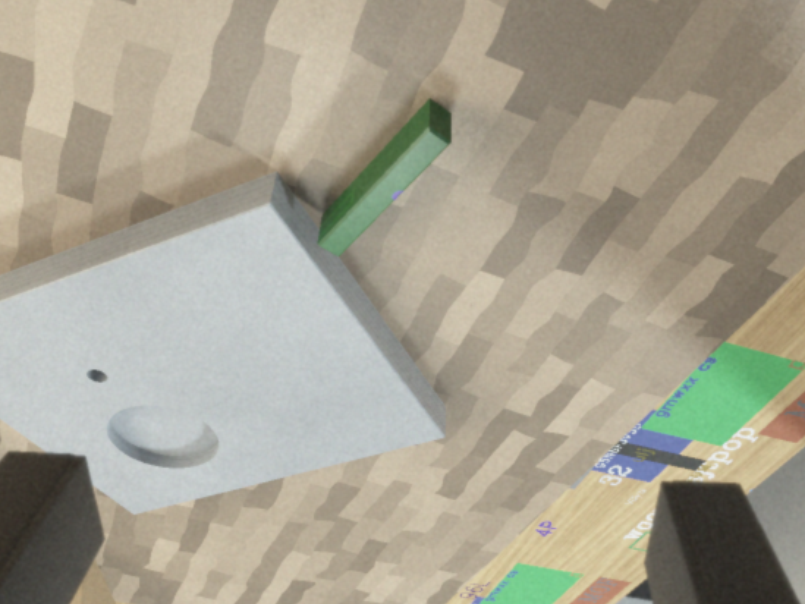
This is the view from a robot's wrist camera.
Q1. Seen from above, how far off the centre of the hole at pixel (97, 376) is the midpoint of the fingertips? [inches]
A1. 7.0

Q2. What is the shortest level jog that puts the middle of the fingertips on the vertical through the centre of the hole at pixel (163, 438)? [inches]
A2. 7.9

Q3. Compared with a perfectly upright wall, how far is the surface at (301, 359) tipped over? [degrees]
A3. 90

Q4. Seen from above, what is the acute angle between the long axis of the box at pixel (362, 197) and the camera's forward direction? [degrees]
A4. 35

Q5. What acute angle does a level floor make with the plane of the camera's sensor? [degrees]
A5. 46

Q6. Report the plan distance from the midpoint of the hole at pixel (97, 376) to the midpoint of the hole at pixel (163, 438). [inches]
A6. 1.6

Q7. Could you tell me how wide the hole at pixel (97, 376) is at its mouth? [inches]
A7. 0.3

